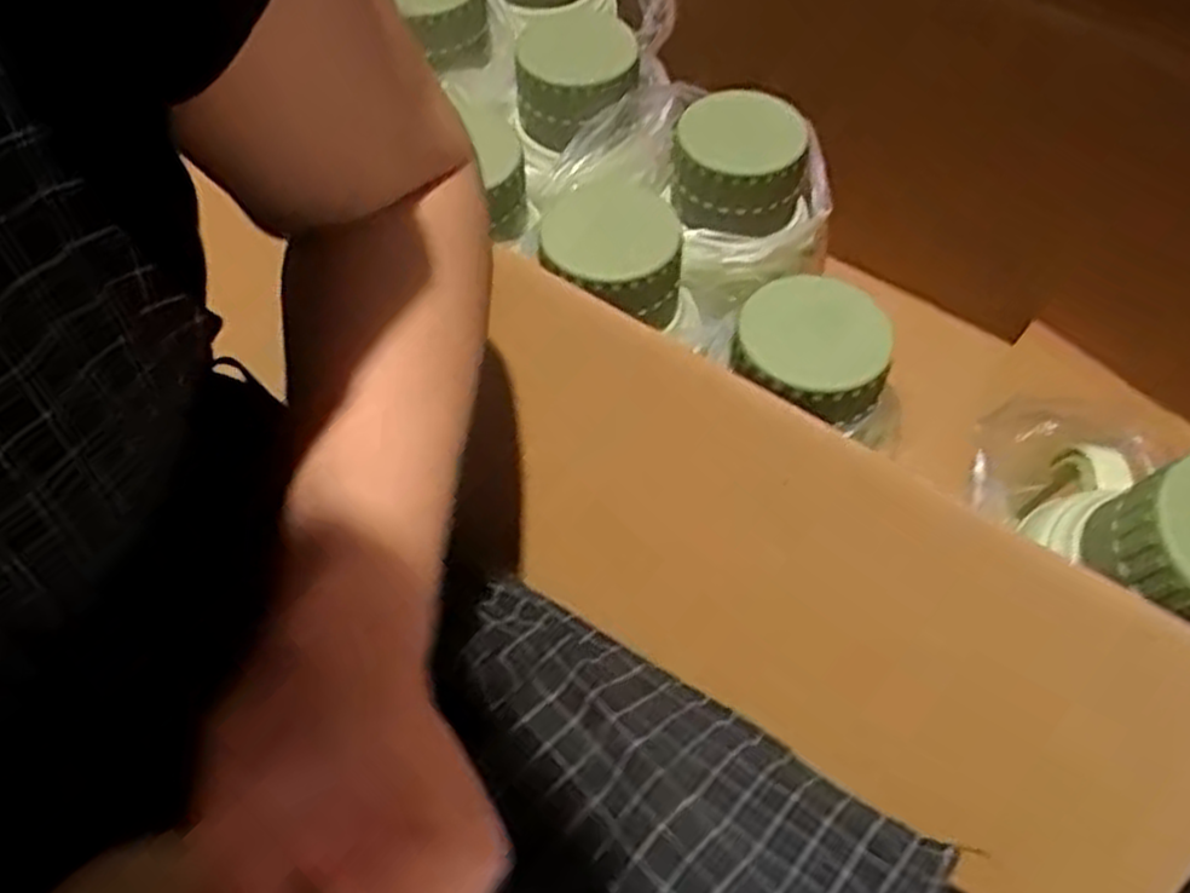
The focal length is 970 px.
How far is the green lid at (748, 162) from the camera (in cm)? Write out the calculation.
Endpoints: (739, 88), (740, 236)
Real size ≈ 10.5 cm
Size in pixels = √((740 - 739)² + (236 - 88)²) = 148 px
Distance from the camera = focal length × real size / size in pixels = 970 × 10.5 / 148 = 68.8 cm
